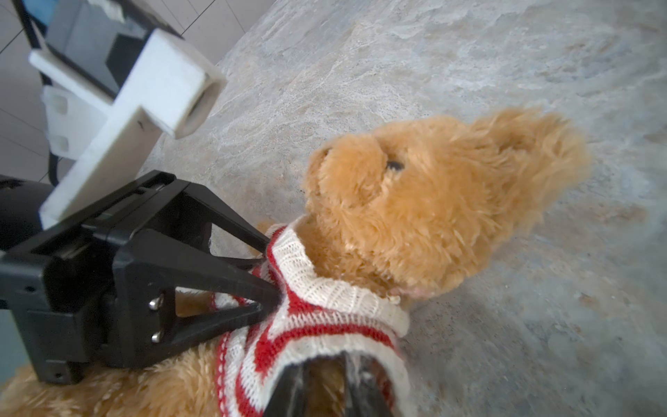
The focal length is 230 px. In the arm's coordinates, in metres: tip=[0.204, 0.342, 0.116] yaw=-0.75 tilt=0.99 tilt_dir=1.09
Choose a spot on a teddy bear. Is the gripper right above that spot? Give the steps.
Teddy bear: at (422, 191)
Spot straight below the gripper: (318, 359)
Offset right in the image ≈ 0.050 m
Offset up in the image ≈ 0.062 m
Image right, in the arm's axes = (cos(yaw), sin(yaw)) = (cos(-0.75), sin(-0.75)) = (0.732, -0.682)
Image up, in the arm's axes = (-sin(yaw), cos(yaw)) = (0.682, 0.732)
Move = offset right × image right + offset up × image up = 0.050 × (0.732, -0.682) + 0.062 × (0.682, 0.732) = (0.079, 0.011) m
Target = tip + move = (0.204, 0.342) + (0.079, 0.011) = (0.283, 0.353) m
Length of the move = √(0.079² + 0.011²) = 0.080 m
Lined up (within 0.02 m)? 0.080 ≥ 0.02, so no
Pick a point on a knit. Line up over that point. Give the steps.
Knit: at (330, 317)
Spot straight below the gripper: (318, 359)
Offset right in the image ≈ 0.008 m
Offset up in the image ≈ 0.013 m
Image right, in the arm's axes = (cos(yaw), sin(yaw)) = (cos(-0.75), sin(-0.75)) = (0.732, -0.682)
Image up, in the arm's axes = (-sin(yaw), cos(yaw)) = (0.682, 0.732)
Move = offset right × image right + offset up × image up = 0.008 × (0.732, -0.682) + 0.013 × (0.682, 0.732) = (0.015, 0.004) m
Target = tip + move = (0.204, 0.342) + (0.015, 0.004) = (0.219, 0.346) m
Length of the move = √(0.015² + 0.004²) = 0.016 m
Lined up already (within 0.02 m)? 0.016 < 0.02, so yes
